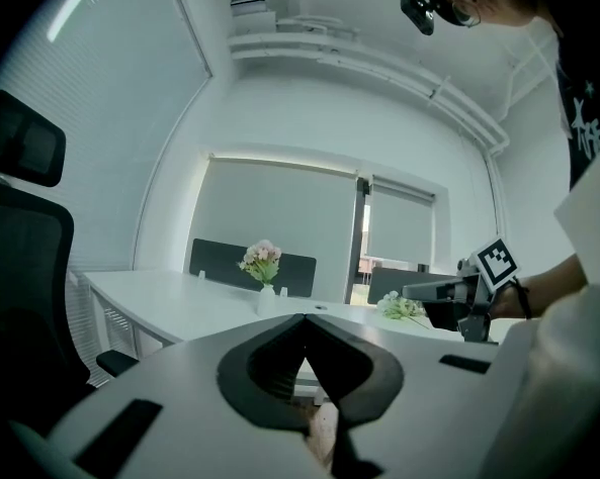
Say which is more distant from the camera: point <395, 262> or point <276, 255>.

Point <395, 262>.

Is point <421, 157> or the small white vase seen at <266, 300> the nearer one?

The small white vase seen at <266, 300>.

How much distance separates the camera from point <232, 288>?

About 0.832 metres.

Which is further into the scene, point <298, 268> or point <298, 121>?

Point <298, 121>.

